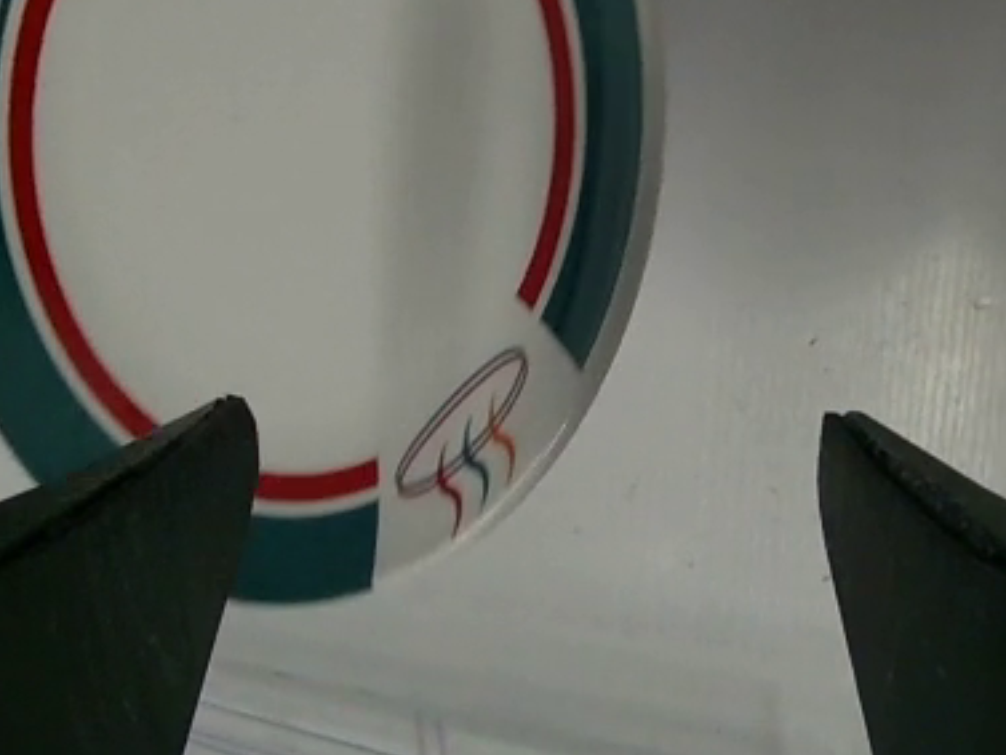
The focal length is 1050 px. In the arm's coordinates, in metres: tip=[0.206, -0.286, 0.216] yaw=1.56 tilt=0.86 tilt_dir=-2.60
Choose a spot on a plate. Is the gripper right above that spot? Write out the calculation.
Plate: pixel (292, 97)
Spot straight below the gripper: (910, 263)
Error right in the image ≈ -0.101 m
Error up in the image ≈ 0.048 m
Image right, in the arm's axes = (cos(yaw), sin(yaw)) = (cos(1.56), sin(1.56)) = (0.011, 1.000)
Image up, in the arm's axes = (-sin(yaw), cos(yaw)) = (-1.000, 0.011)
Move = error right × image right + error up × image up = -0.101 × (0.011, 1.000) + 0.048 × (-1.000, 0.011) = (-0.049, -0.100) m
Goal = tip + move = (0.206, -0.286) + (-0.049, -0.100) = (0.157, -0.386) m
Length of the move = √((-0.049)² + (-0.100)²) = 0.111 m
Lined up (within 0.02 m)? 0.111 ≥ 0.02, so no
